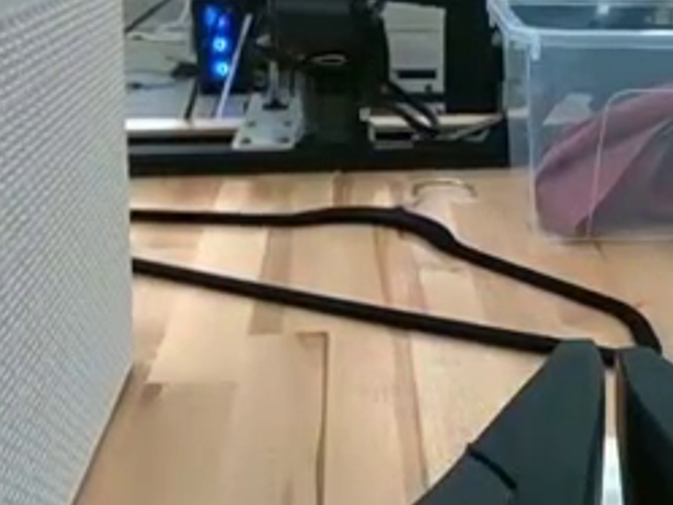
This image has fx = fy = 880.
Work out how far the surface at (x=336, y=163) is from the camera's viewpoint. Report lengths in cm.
approx. 73.1 centimeters
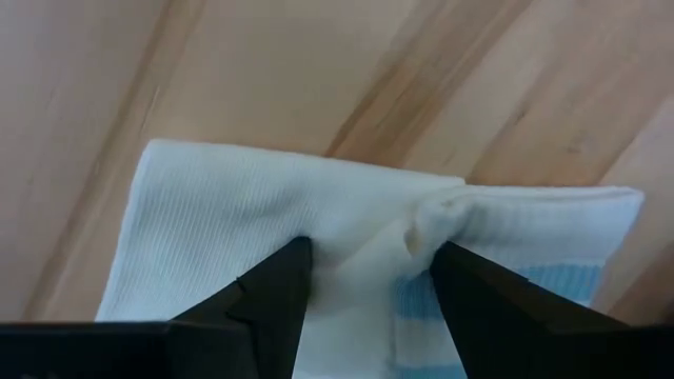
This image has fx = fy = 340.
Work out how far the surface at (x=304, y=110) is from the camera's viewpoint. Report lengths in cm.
approx. 9.7 centimeters
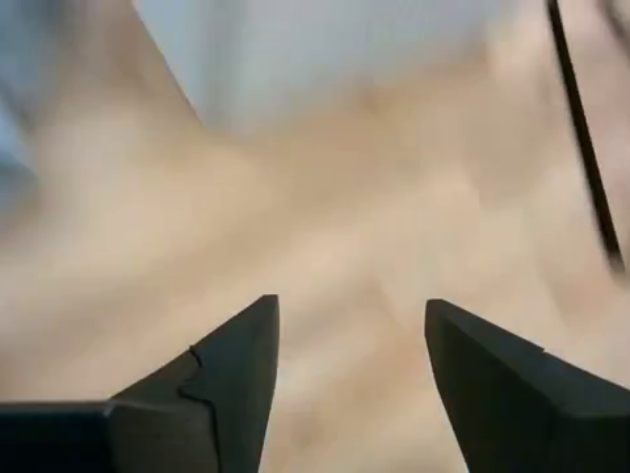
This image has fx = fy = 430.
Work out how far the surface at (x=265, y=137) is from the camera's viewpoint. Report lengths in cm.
approx. 32.2 centimeters
